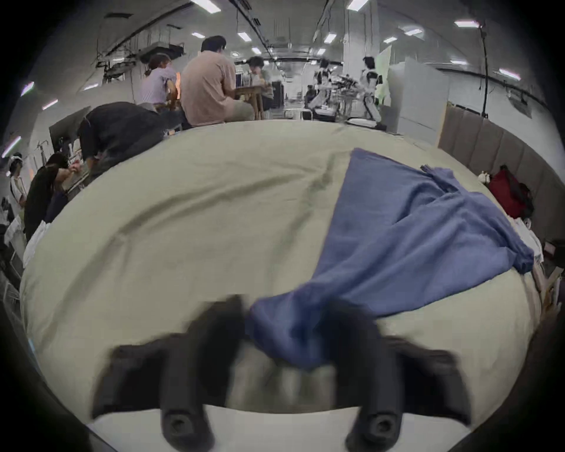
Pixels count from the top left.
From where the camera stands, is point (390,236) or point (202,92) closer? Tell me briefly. Going with point (390,236).
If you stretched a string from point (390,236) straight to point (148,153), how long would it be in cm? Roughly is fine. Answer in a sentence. It's about 84 cm.
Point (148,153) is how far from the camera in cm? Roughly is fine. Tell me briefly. About 52 cm.
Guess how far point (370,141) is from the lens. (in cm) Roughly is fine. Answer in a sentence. That's 50 cm.
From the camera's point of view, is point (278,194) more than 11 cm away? Yes.
